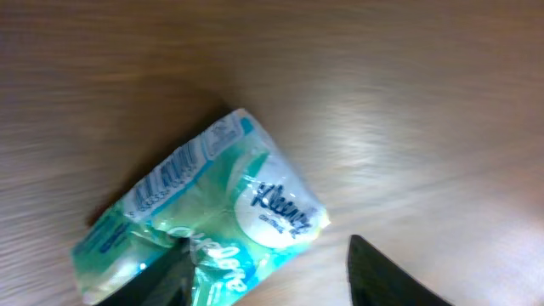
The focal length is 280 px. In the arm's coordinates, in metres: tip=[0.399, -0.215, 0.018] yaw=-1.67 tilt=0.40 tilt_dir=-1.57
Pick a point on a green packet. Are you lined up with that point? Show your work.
Green packet: pixel (223, 196)
Where the gripper would land: (270, 251)
Error right in the image: about -0.013 m
Error up in the image: about 0.023 m
Image right, in the arm's axes = (cos(yaw), sin(yaw)) = (cos(-1.67), sin(-1.67)) = (-0.099, -0.995)
Image up, in the arm's axes = (-sin(yaw), cos(yaw)) = (0.995, -0.099)
Move = error right * image right + error up * image up = -0.013 * (-0.099, -0.995) + 0.023 * (0.995, -0.099) = (0.024, 0.011) m
New position = tip + move = (0.399, -0.215) + (0.024, 0.011) = (0.423, -0.204) m
Length of the move = sqrt(0.024^2 + 0.011^2) = 0.026 m
Lined up (within 0.02 m)? 0.026 >= 0.02, so no
